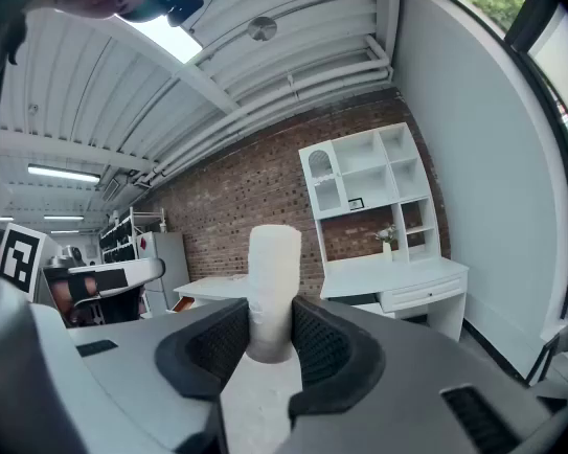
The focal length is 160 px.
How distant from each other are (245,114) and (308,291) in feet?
6.925

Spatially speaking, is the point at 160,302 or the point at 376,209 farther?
the point at 160,302

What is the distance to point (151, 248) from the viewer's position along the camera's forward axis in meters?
1.694

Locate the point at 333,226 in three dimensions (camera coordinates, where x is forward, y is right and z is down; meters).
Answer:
(1.556, 0.494, -0.003)

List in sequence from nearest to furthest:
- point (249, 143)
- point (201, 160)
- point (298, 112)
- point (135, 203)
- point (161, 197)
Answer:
point (298, 112) < point (249, 143) < point (201, 160) < point (161, 197) < point (135, 203)

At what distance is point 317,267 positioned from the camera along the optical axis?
162.5cm

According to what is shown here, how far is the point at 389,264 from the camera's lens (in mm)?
1210

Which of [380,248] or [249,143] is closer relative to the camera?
[380,248]

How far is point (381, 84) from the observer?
1.162 metres

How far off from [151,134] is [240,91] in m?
1.414

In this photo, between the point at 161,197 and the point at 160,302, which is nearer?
the point at 160,302

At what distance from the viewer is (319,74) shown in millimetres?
1070

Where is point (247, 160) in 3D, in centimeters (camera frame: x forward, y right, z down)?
(185.4, -45.9, -84.0)

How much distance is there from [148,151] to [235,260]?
2.302m

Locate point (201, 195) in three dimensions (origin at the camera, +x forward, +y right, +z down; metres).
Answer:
(2.112, -1.216, -0.463)

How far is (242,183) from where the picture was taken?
6.179ft

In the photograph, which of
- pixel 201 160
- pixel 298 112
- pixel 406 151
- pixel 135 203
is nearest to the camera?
pixel 406 151

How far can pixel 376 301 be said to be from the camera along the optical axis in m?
1.039

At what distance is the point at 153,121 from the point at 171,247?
5.746 feet

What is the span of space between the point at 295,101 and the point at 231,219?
5.109 feet

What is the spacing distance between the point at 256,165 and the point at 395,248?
1740 mm

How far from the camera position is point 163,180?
2410 millimetres

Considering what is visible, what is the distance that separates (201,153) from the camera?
1.874 meters
